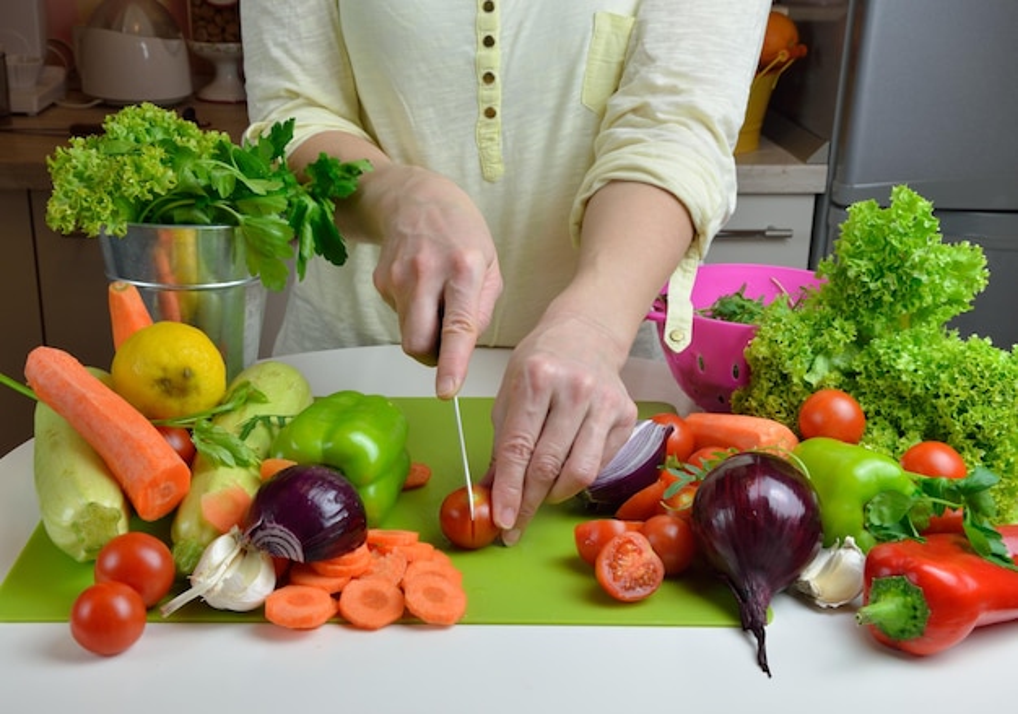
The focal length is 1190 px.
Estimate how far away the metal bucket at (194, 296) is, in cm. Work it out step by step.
Endpoints: (101, 235), (257, 357)
True size ≈ 19.2 cm
Size in pixels = √((257 − 101)² + (357 − 235)²) = 198 px
Depth = focal length × true size / size in pixels = 1190 × 19.2 / 198 = 115.4 cm
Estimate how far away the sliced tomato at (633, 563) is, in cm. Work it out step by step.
Endpoints: (608, 540), (647, 598)
True size ≈ 5.4 cm
Size in pixels = √((647 − 608)² + (598 − 540)²) = 70 px
Depth = focal length × true size / size in pixels = 1190 × 5.4 / 70 = 91.8 cm
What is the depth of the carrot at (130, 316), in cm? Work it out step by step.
Endpoints: (110, 283), (118, 348)
True size ≈ 6.2 cm
Size in pixels = √((118 − 110)² + (348 − 283)²) = 65 px
Depth = focal length × true size / size in pixels = 1190 × 6.2 / 65 = 113.5 cm
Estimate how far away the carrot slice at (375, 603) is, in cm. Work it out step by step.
Endpoints: (338, 604), (404, 604)
True size ≈ 5.0 cm
Size in pixels = 404 − 338 = 66 px
Depth = focal length × true size / size in pixels = 1190 × 5.0 / 66 = 90.2 cm
